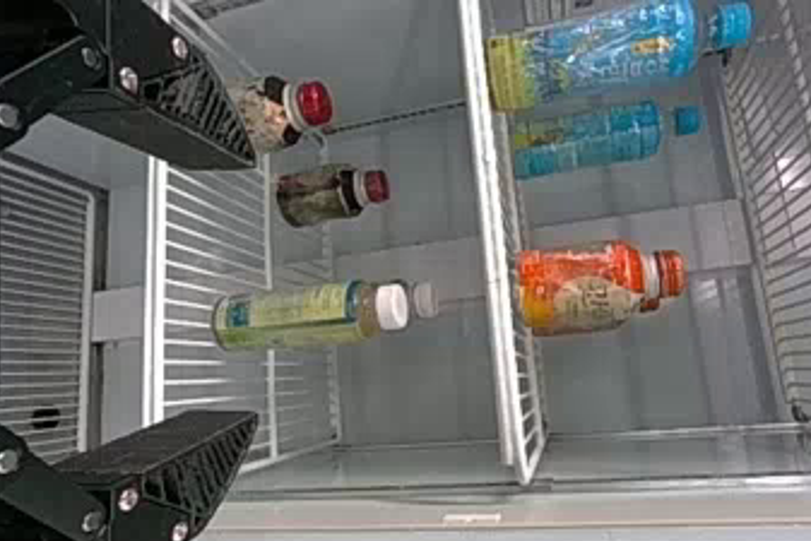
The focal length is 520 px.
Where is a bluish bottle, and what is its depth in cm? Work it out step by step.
Position in the image: (614, 135)
Endpoints: (603, 108), (611, 163)
Apparent size = sqrt((611 - 603)^2 + (163 - 108)^2) = 56 px
Physical size ≈ 6.0 cm
Distance from the camera = focal length * physical size / apparent size = 520 * 6.0 / 56 = 55.7 cm
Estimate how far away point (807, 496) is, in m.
0.304
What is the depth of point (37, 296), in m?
0.795
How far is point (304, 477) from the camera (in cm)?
48.6
